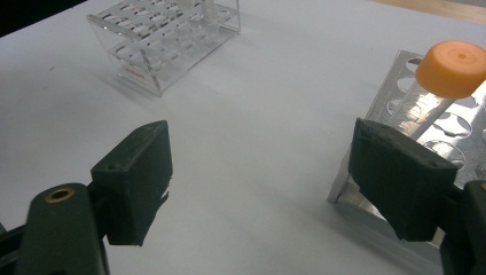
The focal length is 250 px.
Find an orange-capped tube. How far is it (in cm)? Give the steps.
Position in the image: (453, 68)
Edges: (417, 67), (452, 102)
Span in the image = sqrt((452 - 417)^2 + (102 - 67)^2) = 49 px
Physical span: about 1.8 cm
Distance from the camera = focal length * physical span / span in the image = 250 * 1.8 / 49 = 9.2 cm
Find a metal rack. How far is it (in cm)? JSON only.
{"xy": [473, 140], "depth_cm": 12.8}
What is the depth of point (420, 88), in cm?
10.4
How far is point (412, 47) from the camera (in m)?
0.301
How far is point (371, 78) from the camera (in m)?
0.272
